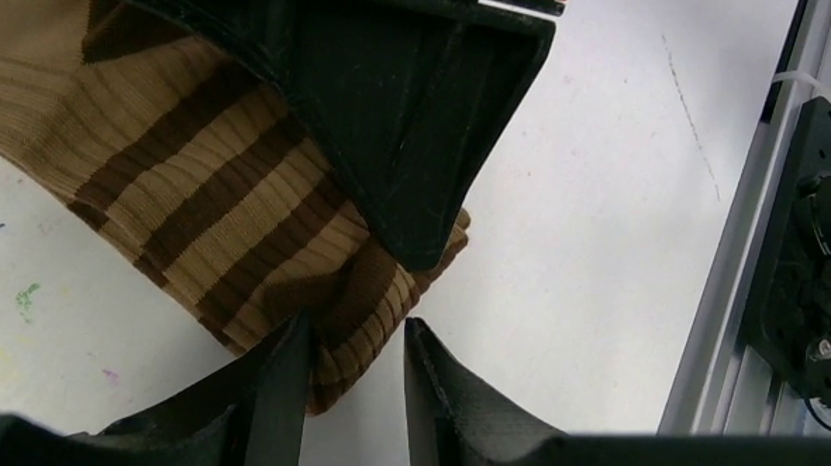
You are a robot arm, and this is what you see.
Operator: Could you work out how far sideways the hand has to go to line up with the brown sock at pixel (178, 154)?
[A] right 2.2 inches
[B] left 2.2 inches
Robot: B
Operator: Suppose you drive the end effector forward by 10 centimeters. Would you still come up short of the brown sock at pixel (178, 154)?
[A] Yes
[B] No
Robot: B
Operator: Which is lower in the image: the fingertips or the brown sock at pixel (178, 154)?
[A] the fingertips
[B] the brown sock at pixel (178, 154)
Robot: A
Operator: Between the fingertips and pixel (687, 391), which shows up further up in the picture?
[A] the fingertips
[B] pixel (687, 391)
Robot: A
